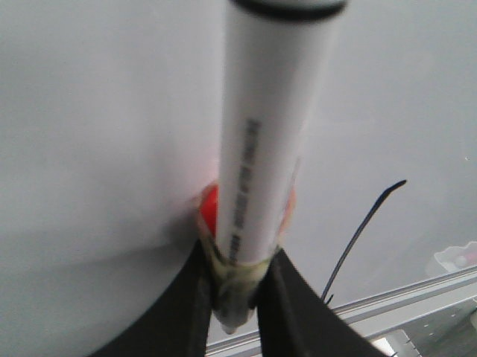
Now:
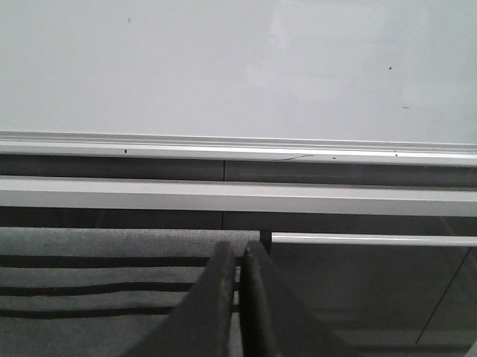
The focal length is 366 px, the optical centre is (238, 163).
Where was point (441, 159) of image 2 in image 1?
out of view
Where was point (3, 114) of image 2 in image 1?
out of view
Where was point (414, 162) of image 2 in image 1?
out of view
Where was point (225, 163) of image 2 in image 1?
out of view
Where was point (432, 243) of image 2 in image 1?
out of view
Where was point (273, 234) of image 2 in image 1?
out of view
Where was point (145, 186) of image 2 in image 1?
out of view
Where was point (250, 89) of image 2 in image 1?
out of view
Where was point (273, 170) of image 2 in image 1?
out of view
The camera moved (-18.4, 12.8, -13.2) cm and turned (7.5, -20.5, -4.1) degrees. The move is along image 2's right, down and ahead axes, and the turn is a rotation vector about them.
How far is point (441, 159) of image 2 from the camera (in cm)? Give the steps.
Match in image 1: out of view, so can't triangulate
Depth ≈ 28.9 cm
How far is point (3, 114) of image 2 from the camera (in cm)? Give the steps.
Match in image 1: out of view, so can't triangulate
Depth ≈ 27.7 cm
